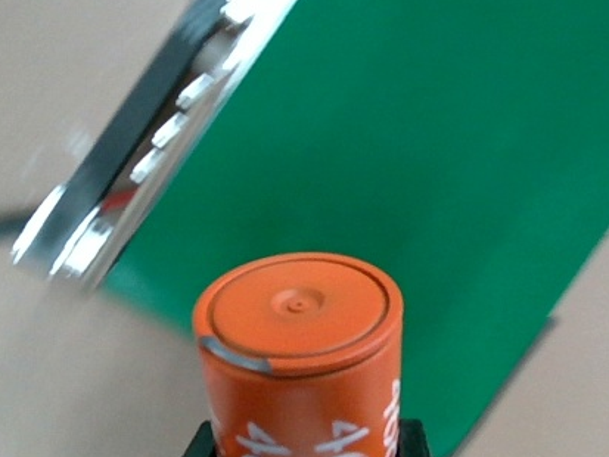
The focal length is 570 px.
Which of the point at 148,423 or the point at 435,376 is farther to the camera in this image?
the point at 148,423

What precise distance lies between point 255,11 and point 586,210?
14.4cm

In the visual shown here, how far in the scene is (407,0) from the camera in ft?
0.610

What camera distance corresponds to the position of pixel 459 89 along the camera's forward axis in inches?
7.67

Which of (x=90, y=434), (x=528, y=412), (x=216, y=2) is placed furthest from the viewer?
(x=528, y=412)

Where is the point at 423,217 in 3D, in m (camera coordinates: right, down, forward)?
(0.043, -0.004, 0.204)

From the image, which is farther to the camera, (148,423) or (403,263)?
(148,423)

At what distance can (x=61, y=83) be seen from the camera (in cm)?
23.9

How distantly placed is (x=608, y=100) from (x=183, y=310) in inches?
6.74

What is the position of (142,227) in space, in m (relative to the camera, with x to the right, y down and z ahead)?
(-0.052, 0.000, 0.190)

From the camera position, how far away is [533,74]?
0.197 m

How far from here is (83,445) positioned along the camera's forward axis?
0.898ft

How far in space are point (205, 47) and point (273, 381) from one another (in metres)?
0.136

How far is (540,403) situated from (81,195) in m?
0.265

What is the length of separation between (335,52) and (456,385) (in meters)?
0.134

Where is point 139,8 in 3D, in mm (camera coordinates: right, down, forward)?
(-67, -90, 238)

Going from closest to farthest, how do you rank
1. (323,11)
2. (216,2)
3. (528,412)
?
1. (323,11)
2. (216,2)
3. (528,412)

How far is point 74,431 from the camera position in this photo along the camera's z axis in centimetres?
27.2

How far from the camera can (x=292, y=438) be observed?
0.374 feet

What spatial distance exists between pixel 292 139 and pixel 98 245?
73 mm

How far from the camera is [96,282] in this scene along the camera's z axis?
192 millimetres

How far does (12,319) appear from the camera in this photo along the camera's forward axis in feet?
0.840

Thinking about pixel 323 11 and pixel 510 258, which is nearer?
pixel 323 11
